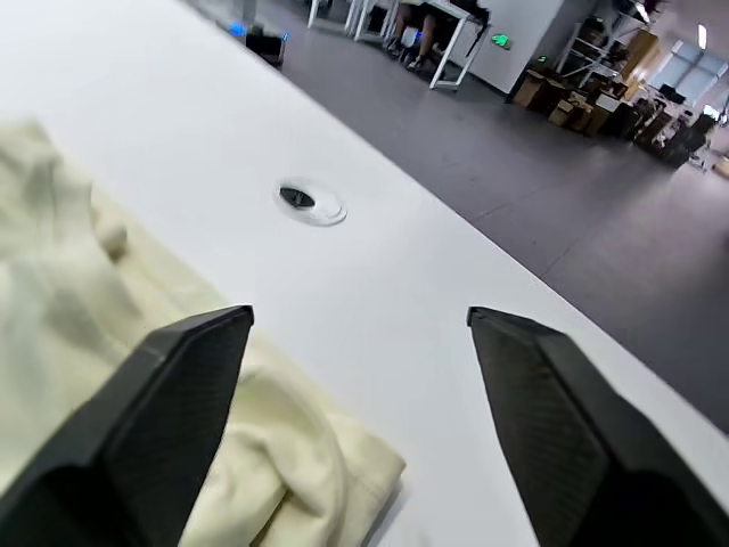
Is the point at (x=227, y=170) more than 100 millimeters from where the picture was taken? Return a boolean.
True
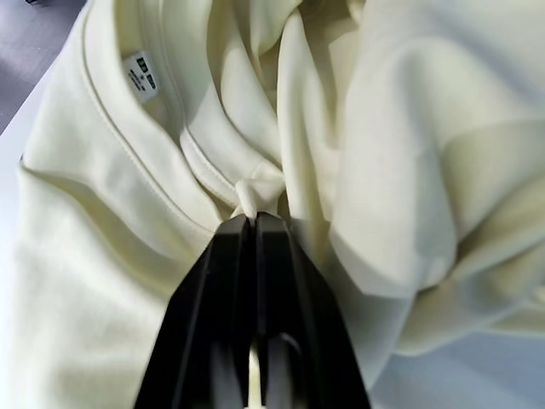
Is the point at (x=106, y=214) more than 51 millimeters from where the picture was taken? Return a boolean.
True
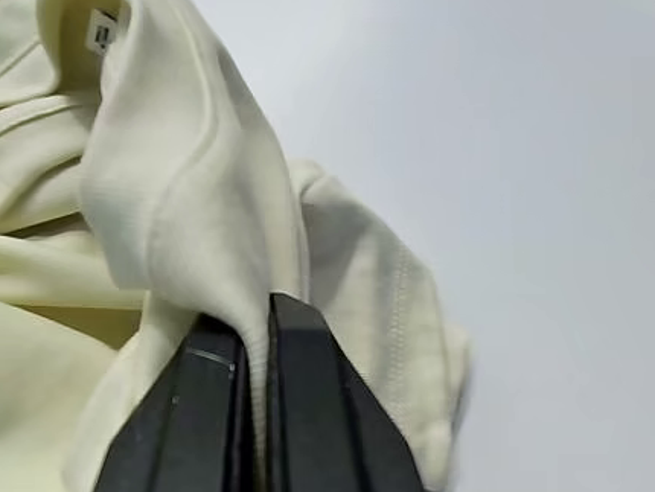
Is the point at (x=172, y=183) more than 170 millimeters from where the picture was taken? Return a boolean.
False
